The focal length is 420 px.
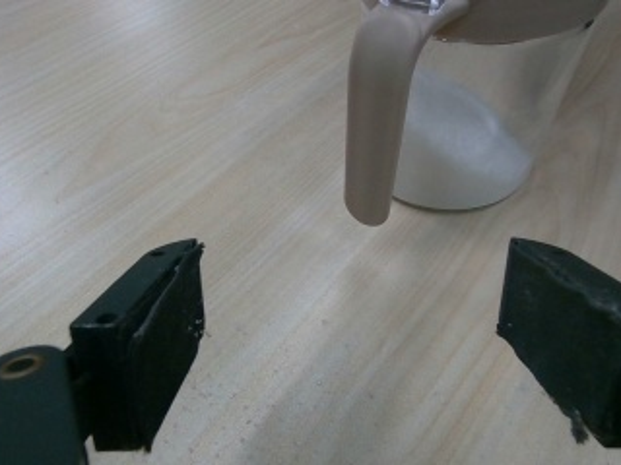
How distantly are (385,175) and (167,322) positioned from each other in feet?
0.267

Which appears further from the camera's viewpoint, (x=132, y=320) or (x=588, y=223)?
(x=588, y=223)

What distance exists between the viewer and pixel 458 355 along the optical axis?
142 millimetres

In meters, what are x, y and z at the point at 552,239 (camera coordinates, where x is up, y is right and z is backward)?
(-0.003, 0.098, -0.168)

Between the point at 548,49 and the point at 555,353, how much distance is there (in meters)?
0.098

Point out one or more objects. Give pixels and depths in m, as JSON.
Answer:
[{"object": "jar", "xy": [476, 117], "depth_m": 0.148}]

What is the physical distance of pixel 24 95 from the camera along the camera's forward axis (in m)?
0.263

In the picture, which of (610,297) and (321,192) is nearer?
(610,297)

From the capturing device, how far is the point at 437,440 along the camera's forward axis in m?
0.126

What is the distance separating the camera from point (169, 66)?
0.900ft

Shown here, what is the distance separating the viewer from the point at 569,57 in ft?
0.458

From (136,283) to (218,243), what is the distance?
105mm

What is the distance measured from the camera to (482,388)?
0.441 feet

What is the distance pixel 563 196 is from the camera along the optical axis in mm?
182

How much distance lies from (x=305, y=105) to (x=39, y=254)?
0.150 m

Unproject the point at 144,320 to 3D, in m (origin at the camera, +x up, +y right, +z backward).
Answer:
(-0.015, -0.028, -0.070)

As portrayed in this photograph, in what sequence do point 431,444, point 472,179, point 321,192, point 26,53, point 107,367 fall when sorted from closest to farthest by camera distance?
point 107,367
point 431,444
point 472,179
point 321,192
point 26,53

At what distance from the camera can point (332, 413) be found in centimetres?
13.3
